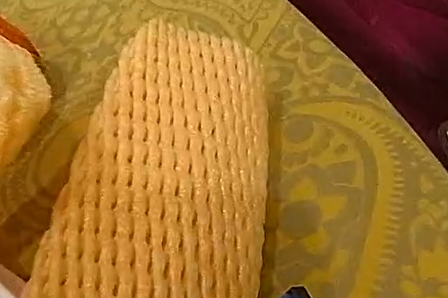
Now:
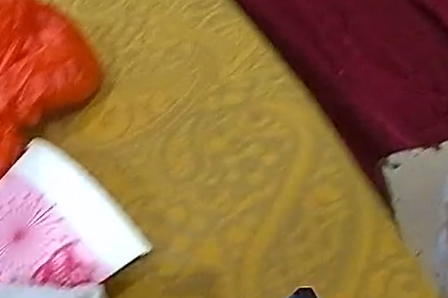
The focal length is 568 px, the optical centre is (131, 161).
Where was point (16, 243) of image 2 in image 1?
out of view
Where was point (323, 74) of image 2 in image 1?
[352, 23]
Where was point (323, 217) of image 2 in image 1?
out of view
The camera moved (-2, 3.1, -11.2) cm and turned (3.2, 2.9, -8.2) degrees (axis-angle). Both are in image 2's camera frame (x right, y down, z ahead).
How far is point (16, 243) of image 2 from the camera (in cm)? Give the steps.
Same point in image 1: out of view, so can't triangulate
Estimated depth ~ 24.1 cm
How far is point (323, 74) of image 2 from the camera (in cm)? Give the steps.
Same point in image 1: (352, 23)
Lens distortion: too large to triangulate
Estimated depth ~ 77.0 cm
